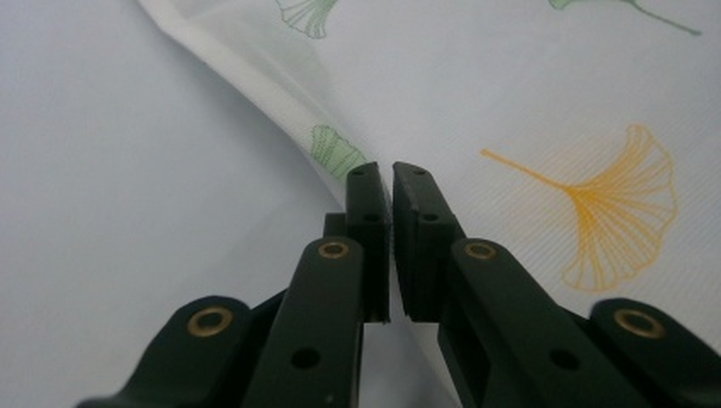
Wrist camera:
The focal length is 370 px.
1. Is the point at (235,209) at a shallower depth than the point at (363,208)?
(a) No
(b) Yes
(a) No
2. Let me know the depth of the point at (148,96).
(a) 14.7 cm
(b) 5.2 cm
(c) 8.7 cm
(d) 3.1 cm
(a) 14.7 cm
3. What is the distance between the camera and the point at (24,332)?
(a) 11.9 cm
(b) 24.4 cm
(a) 11.9 cm
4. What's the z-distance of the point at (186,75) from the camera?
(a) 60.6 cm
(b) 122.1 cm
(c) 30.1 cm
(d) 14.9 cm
(d) 14.9 cm
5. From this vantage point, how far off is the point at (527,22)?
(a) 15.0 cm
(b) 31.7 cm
(a) 15.0 cm
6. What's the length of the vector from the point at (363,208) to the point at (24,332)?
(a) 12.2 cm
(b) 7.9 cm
(a) 12.2 cm
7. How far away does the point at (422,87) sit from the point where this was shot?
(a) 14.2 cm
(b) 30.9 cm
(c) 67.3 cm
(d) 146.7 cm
(a) 14.2 cm
